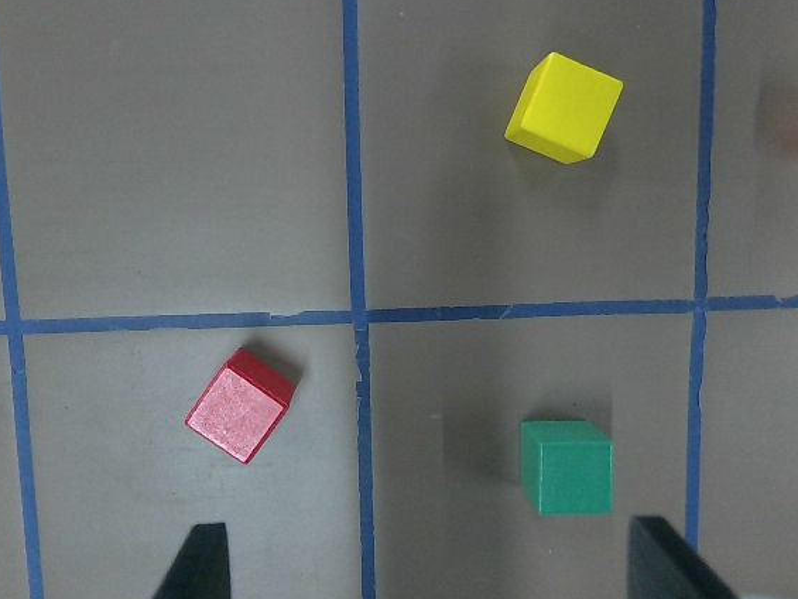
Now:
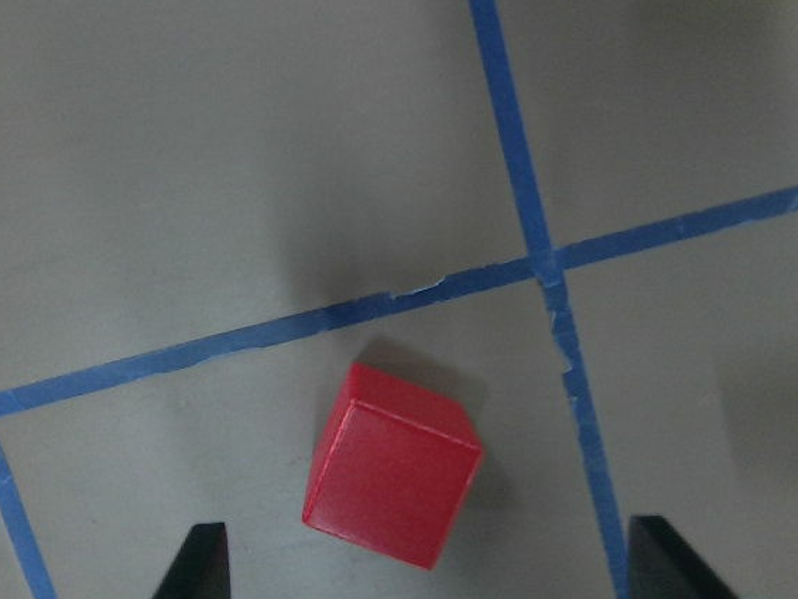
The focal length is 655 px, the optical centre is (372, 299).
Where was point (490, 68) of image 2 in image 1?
[349, 205]
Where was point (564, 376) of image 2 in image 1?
[357, 383]
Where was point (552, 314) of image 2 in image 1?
[357, 346]
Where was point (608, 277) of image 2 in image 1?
[392, 333]
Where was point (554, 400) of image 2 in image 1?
[349, 396]
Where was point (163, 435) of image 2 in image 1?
[120, 366]
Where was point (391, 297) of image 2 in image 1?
[269, 316]
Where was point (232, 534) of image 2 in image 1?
[145, 433]
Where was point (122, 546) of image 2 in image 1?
[79, 426]
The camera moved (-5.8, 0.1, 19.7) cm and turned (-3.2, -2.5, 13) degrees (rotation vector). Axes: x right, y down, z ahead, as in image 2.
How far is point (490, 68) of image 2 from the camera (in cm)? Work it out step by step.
Same point in image 1: (349, 205)
Lens distortion: small
With the camera's turn undone = (349, 205) rotated by (3.2, 2.5, -13) degrees = (352, 172)
Disparity in x = 352 - 490 = -138 px
Pixels from centre = 352 - 372 = -20 px
Depth = (focal length · move right - pixels from centre · move ahead) / disparity = (655 · (-5.8) - (-20) · 19.7) / (-138) = (-3799 - (-394)) / (-138) = -3405 / (-138) = 24.7 cm
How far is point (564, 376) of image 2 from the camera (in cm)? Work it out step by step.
Same point in image 1: (357, 383)
Lens distortion: small
With the camera's turn undone = (357, 383) rotated by (3.2, 2.5, -13) degrees = (400, 344)
Disparity in x = 400 - 564 = -164 px
Pixels from centre = 400 - 372 = 28 px
Depth = (focal length · move right - pixels from centre · move ahead) / disparity = (655 · (-5.8) - 28 · 19.7) / (-164) = (-3799 - 551.6) / (-164) = -4350.6 / (-164) = 26.5 cm
